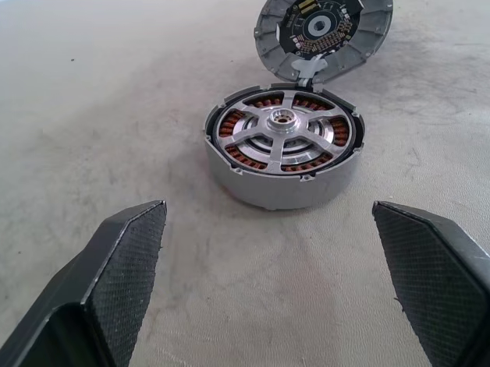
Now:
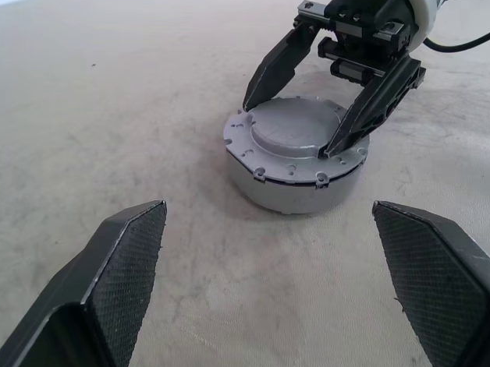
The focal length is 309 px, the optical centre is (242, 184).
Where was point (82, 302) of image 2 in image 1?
on the gripper
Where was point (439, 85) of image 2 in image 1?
[445, 59]
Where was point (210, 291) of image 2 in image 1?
[191, 301]
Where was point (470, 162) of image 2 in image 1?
[486, 139]
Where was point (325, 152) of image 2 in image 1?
moved
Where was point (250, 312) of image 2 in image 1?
[238, 325]
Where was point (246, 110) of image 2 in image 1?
moved
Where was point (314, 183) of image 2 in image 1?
moved
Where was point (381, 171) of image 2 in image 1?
[385, 155]
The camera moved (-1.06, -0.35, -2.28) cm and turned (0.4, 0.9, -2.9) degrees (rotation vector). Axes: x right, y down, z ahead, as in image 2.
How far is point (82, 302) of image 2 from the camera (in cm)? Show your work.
Same point in image 1: it moves with the camera, so can't triangulate
Depth by eye ≈ 5.5 cm
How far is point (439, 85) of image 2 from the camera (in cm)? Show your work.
Same point in image 1: (445, 59)
Lens distortion: small
Corrected for the turn = (445, 59) rotated by (-0.4, -0.9, 2.9) degrees = (443, 73)
Shift in y = 73 - 85 = -12 px
Pixels from centre = 73 - 184 = -111 px
Depth = (focal length · move down - pixels from centre · move ahead) / shift = (309 · (-0.35) - (-111) · (-2.28)) / (-12) = (-108.15 - 253.08) / (-12) = -361.23 / (-12) = 30.1 cm
